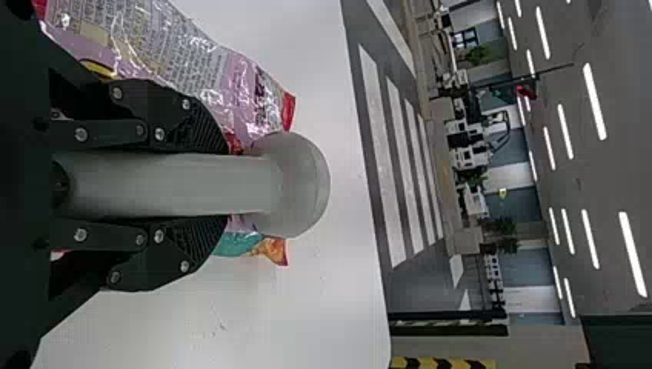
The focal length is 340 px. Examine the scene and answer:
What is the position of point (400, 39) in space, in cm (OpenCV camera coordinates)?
(118.4, -246.2, 568.9)

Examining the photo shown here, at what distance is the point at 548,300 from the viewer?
12.876m

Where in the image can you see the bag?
(191, 65)

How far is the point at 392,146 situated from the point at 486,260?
12223 mm

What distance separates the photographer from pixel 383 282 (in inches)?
111.86

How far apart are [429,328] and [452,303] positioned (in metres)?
4.147

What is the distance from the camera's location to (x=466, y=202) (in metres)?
8.629

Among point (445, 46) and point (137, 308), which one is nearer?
point (137, 308)

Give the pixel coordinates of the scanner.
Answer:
(185, 185)

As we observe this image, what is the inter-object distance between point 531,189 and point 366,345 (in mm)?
15206

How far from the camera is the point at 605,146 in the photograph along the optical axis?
17.397ft

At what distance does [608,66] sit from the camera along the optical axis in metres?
4.600

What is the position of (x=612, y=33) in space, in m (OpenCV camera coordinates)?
(3.654, -1.951, 4.306)

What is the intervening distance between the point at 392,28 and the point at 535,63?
5907 millimetres

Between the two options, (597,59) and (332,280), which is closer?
(332,280)

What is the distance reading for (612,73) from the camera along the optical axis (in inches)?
176.78

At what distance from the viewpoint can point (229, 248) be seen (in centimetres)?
24.2

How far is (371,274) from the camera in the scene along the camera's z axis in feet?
1.802

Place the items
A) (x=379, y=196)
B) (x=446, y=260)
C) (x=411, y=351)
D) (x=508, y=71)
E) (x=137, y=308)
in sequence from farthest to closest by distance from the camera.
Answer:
(x=508, y=71), (x=446, y=260), (x=379, y=196), (x=411, y=351), (x=137, y=308)
